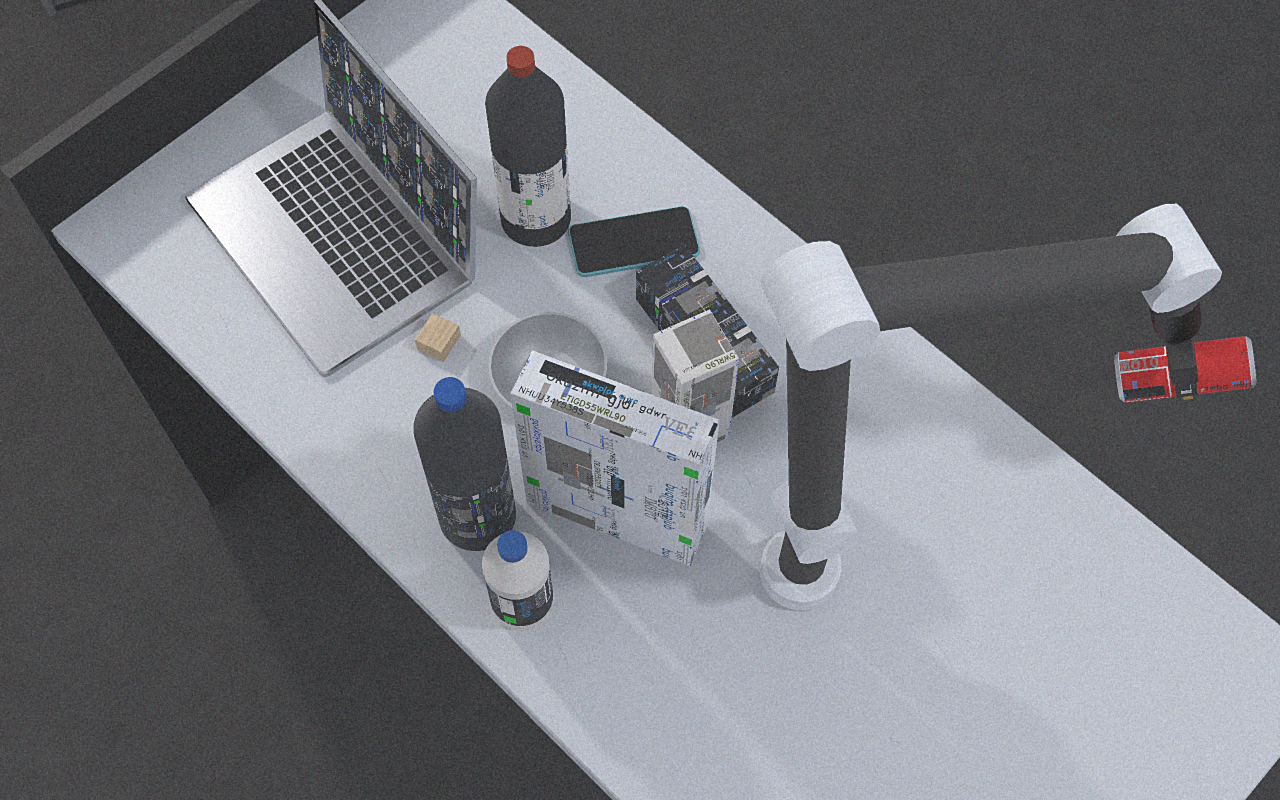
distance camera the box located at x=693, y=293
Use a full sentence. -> The distance between the lens and the box located at x=693, y=293 is 1.84 meters.
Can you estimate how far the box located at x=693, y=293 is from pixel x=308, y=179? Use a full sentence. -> The distance separating pixel x=308, y=179 and the box located at x=693, y=293 is roughly 0.52 meters.
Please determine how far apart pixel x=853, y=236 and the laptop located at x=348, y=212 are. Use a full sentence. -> The vector from pixel x=853, y=236 to the laptop located at x=348, y=212 has a length of 1.29 meters.
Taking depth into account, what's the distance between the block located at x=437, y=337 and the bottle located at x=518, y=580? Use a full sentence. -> Going straight from the block located at x=437, y=337 to the bottle located at x=518, y=580 covers 0.38 meters.
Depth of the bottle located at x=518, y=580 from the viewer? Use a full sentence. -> The estimated depth of the bottle located at x=518, y=580 from the camera is 1.61 meters.
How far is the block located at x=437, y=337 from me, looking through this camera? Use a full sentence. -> The block located at x=437, y=337 lies at roughly 1.86 meters from the camera.
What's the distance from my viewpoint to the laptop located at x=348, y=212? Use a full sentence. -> From the viewpoint of this photo, the laptop located at x=348, y=212 is 1.95 meters away.
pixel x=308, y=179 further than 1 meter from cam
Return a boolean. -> True
